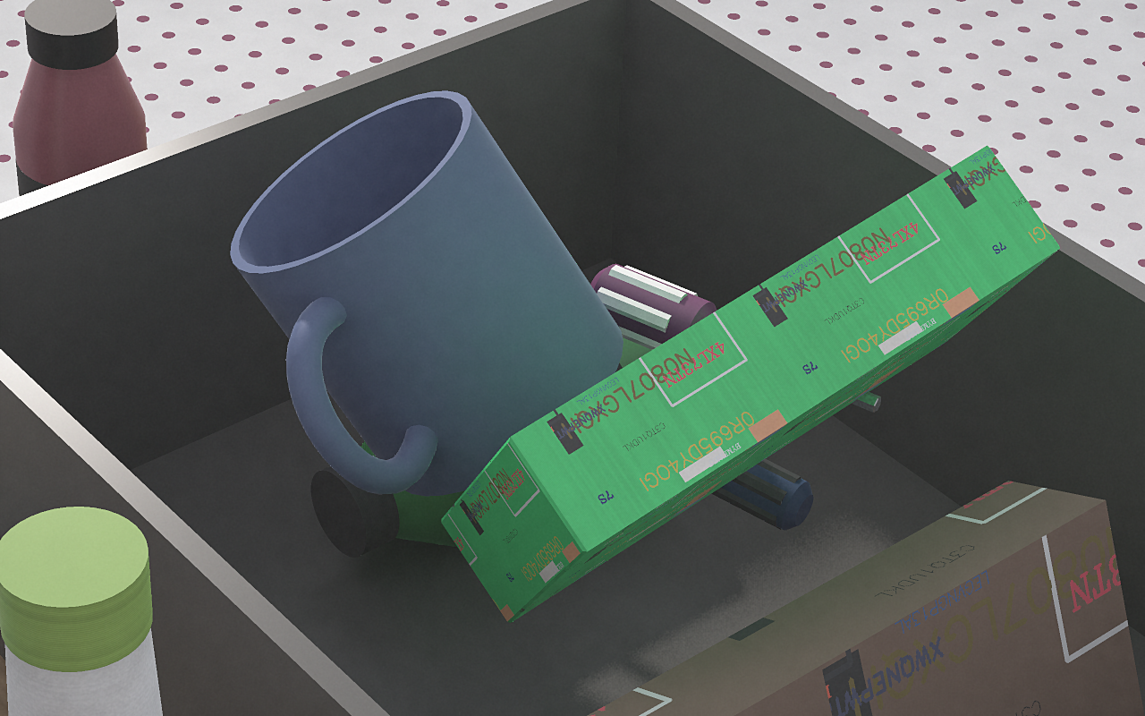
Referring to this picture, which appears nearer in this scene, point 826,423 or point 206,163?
point 206,163

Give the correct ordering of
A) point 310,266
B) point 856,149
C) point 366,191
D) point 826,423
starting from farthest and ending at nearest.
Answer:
1. point 826,423
2. point 856,149
3. point 366,191
4. point 310,266

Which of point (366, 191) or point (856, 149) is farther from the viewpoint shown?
point (856, 149)

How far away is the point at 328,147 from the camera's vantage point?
818 mm

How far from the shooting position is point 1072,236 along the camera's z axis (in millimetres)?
2554

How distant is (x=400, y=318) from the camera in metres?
0.758

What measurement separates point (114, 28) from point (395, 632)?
0.222 metres

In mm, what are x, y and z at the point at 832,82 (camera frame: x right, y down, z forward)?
(270, -285, 2767)

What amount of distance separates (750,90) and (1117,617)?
24.0 centimetres

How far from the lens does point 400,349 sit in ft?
2.504

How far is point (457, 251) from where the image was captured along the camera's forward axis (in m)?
0.757

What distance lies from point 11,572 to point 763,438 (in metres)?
0.247

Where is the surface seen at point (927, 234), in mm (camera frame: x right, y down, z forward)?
(98, -34, 737)

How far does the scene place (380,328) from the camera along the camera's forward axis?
760 mm

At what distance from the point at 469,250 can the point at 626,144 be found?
23.2cm

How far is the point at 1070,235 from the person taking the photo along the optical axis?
2.555 metres

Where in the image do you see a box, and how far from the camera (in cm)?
[743, 383], 70.8 cm

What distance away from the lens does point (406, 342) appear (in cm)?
76.2
